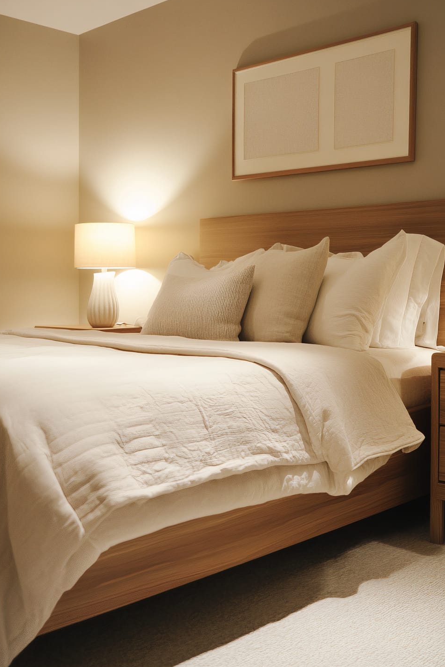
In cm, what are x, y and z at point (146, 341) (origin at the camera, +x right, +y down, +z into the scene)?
(-28, 3, 243)

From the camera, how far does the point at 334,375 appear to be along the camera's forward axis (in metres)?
2.01

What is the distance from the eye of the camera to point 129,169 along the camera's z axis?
4.29 meters

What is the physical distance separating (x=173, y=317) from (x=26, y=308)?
2022 millimetres

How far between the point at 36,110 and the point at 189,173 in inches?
51.6

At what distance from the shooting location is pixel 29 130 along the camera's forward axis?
14.5 feet

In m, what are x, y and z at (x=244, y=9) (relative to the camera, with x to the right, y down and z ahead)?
(0.12, -1.76, 3.57)

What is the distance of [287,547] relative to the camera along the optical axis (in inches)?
89.9

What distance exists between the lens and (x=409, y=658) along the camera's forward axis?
1551 mm

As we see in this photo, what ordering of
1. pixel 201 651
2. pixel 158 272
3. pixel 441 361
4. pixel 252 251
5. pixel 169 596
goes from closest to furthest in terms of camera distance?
1. pixel 201 651
2. pixel 169 596
3. pixel 441 361
4. pixel 252 251
5. pixel 158 272

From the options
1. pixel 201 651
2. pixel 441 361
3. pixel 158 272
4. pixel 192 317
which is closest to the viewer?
pixel 201 651

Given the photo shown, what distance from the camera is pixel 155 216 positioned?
13.6ft

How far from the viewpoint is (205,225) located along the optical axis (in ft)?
12.3

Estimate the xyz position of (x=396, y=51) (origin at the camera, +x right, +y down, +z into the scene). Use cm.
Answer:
(77, -125, 292)

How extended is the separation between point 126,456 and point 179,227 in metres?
2.75

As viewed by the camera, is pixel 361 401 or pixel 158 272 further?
pixel 158 272

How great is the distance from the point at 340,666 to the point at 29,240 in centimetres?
362

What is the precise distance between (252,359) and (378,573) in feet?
2.57

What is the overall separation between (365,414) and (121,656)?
0.97m

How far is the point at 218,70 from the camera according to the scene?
12.2 ft

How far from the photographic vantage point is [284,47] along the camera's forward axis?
11.1 ft

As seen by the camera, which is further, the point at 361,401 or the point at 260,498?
the point at 361,401
